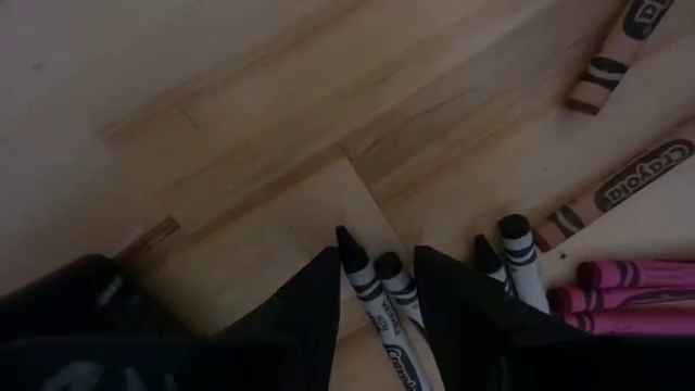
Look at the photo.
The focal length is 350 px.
fingertip-to-greyish crayon at <365, 282> distance: 11 millimeters
offset from gripper axis to the brown crayon at <582, 93>: Right: 49 millimeters, then up: 50 millimeters
measured depth of the brown crayon at <582, 93>: 89 millimeters
